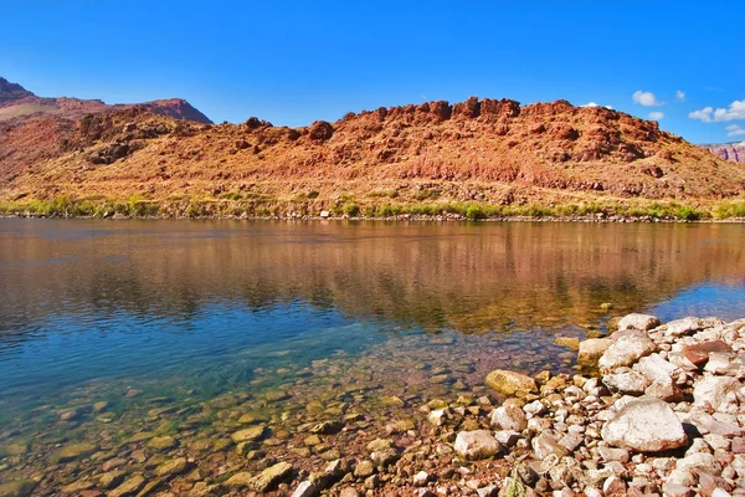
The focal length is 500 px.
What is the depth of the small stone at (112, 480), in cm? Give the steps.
Edges: (98, 483), (125, 475)
Real size ≈ 41.0 cm
Size in pixels = √((125 − 98)² + (483 − 475)²) = 28 px
Distance from the camera = focal length × real size / size in pixels = 500 × 41.0 / 28 = 732.1 cm
